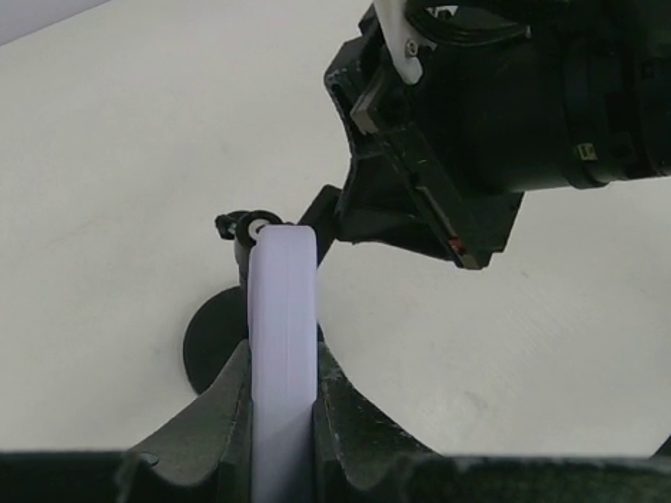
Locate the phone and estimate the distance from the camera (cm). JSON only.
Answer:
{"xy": [283, 280], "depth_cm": 11.0}

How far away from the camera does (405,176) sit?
20.7 cm

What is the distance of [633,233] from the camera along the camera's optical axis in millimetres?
555

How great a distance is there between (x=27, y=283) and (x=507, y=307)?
40.7cm

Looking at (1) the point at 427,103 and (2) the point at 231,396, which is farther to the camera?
(1) the point at 427,103

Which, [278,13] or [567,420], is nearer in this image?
[567,420]

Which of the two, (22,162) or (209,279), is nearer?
(209,279)

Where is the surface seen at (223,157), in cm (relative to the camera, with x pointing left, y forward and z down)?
(10.8, 54.0, -8.9)

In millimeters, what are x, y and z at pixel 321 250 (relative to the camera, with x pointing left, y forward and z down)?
(8, 290, 0)

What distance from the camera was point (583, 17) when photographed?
17.5cm

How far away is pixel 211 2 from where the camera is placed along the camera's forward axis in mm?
652

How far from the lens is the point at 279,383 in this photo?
0.335 ft

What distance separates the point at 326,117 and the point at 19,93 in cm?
31.1

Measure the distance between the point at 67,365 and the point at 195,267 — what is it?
5.07 inches

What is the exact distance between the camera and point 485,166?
202mm

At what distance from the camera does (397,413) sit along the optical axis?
17.05 inches

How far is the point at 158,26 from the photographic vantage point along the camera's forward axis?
621 millimetres

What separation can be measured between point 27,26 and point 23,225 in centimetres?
24.9
